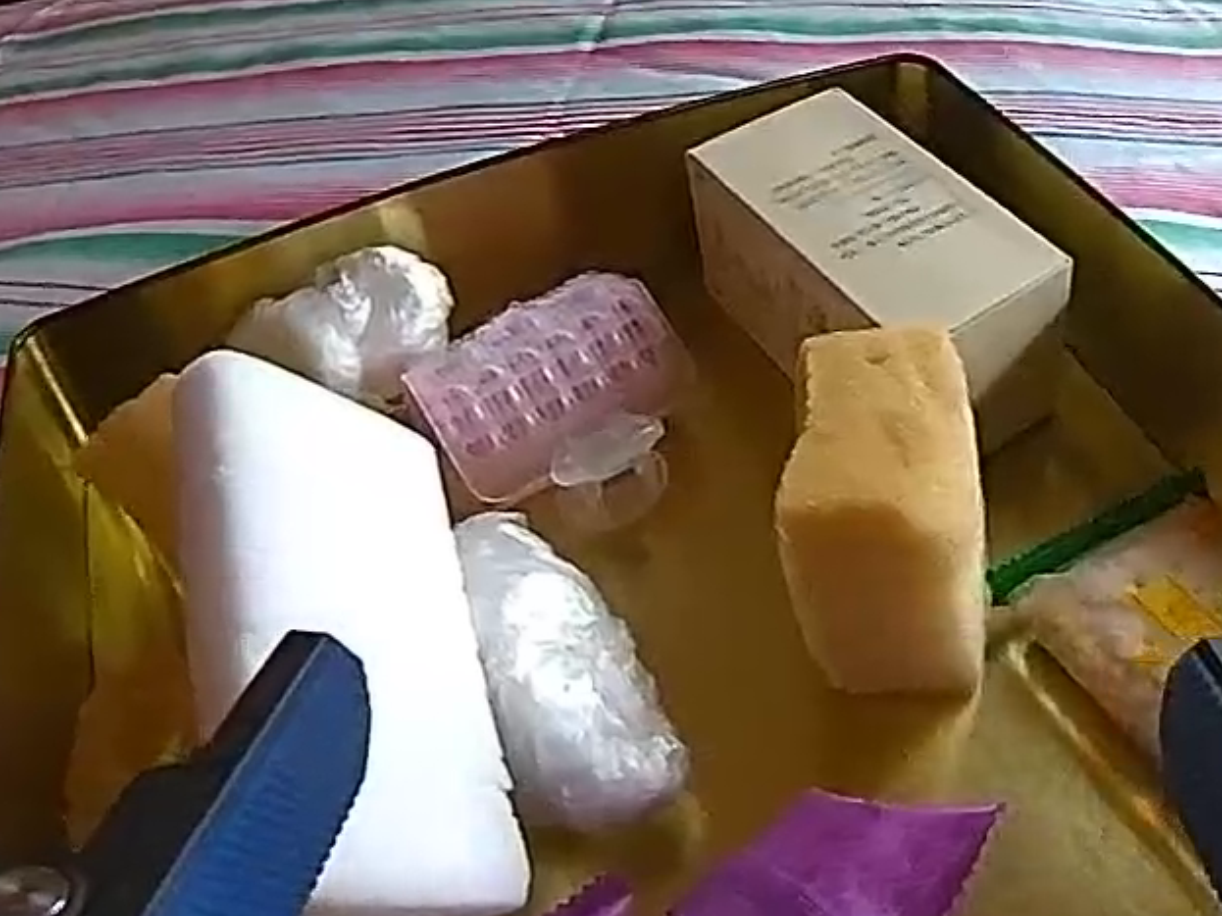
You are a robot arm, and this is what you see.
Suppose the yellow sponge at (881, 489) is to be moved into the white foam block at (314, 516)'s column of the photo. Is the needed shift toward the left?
Yes

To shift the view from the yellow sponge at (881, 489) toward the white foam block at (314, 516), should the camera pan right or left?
Left

